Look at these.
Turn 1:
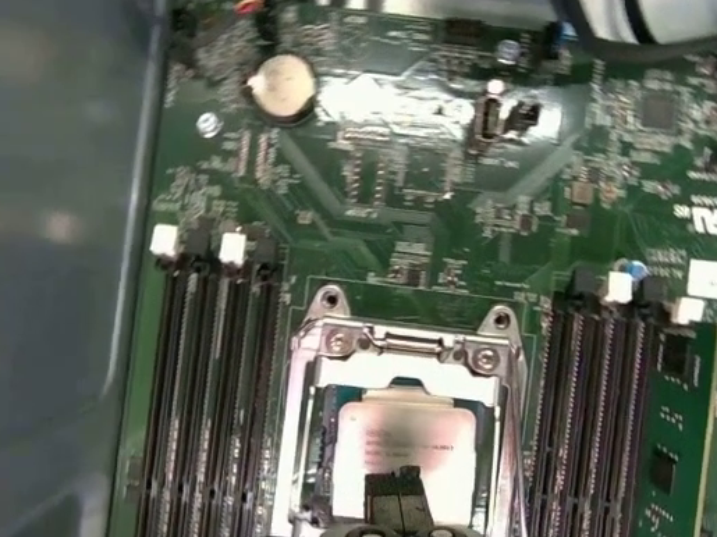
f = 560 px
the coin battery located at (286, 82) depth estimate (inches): 7
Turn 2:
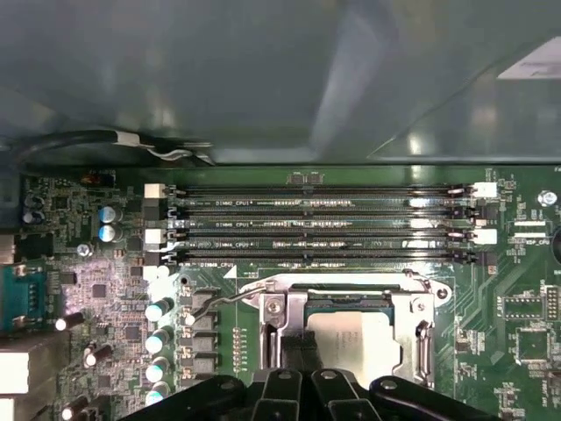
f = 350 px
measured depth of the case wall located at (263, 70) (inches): 3
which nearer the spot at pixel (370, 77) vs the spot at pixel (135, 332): spot at pixel (370, 77)
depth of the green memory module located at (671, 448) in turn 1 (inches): 6
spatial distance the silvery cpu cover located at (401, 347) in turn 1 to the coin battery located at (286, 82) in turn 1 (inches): 4
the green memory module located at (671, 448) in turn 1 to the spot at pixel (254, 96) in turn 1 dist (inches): 6
